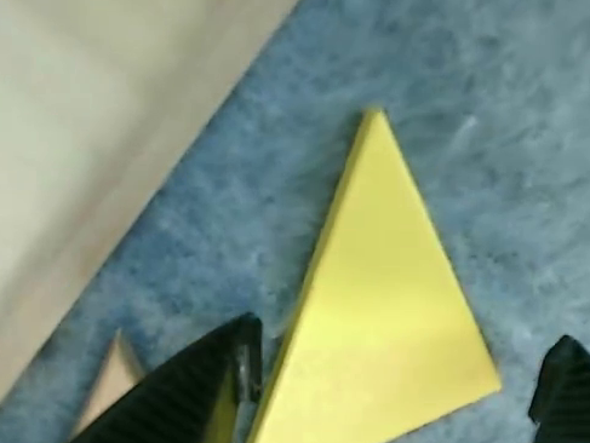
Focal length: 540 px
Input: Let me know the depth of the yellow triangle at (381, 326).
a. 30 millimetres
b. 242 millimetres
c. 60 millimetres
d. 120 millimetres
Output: d.
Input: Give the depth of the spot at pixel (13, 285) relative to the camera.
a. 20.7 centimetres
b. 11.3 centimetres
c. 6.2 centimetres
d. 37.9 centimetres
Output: b.
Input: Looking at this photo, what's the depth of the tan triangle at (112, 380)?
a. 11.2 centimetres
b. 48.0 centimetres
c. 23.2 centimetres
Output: a.
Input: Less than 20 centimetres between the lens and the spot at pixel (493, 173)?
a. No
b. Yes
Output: b.
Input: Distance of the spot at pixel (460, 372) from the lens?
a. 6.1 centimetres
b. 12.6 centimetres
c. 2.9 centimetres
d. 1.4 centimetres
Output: b.
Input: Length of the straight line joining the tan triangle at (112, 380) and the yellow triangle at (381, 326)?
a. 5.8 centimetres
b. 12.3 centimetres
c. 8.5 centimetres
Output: a.
